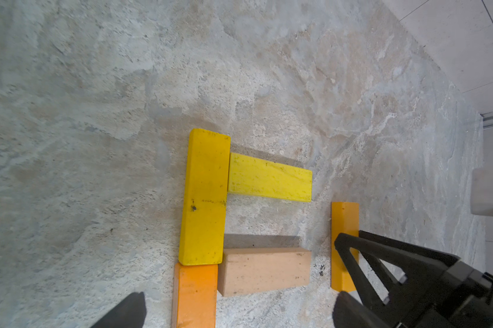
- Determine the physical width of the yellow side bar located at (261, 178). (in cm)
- 2.7 centimetres
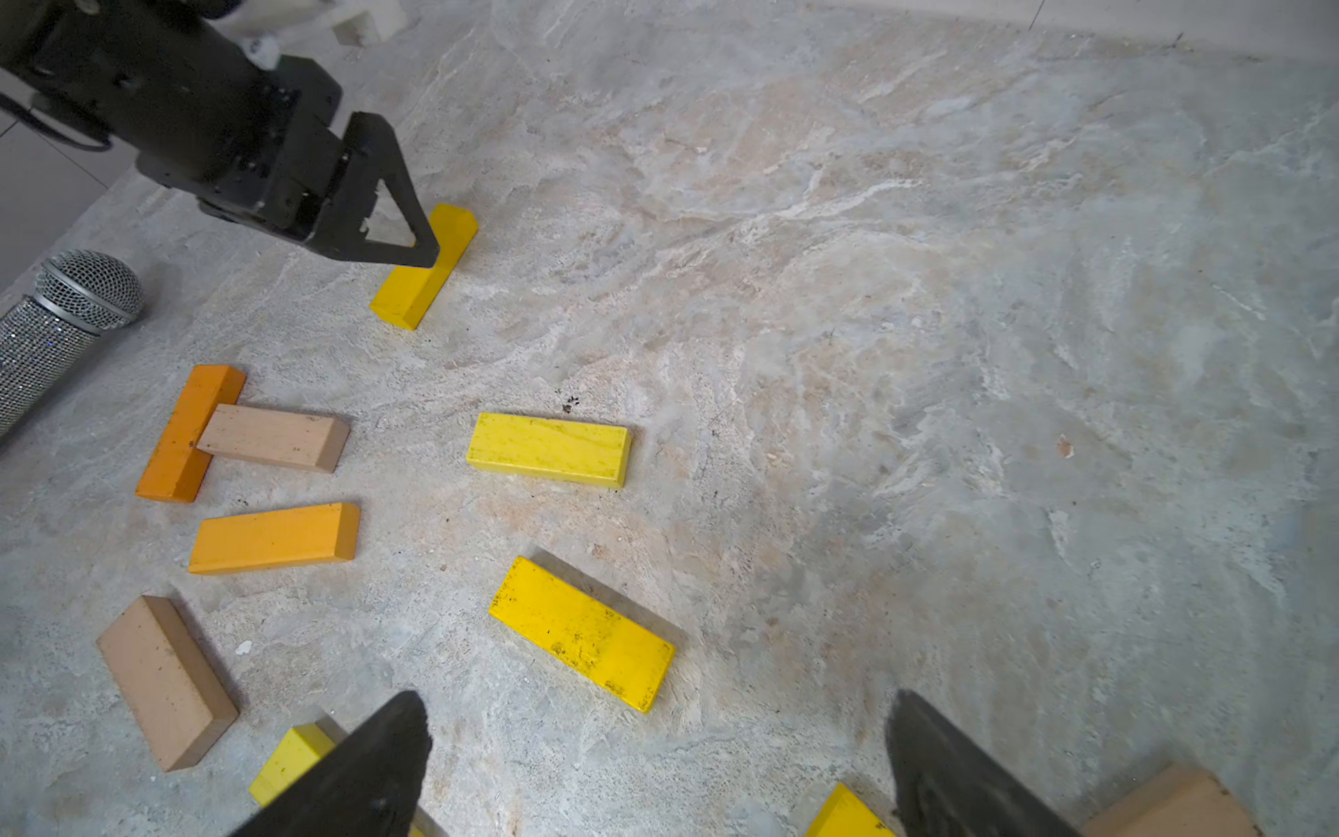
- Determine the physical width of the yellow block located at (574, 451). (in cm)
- 3.1 centimetres
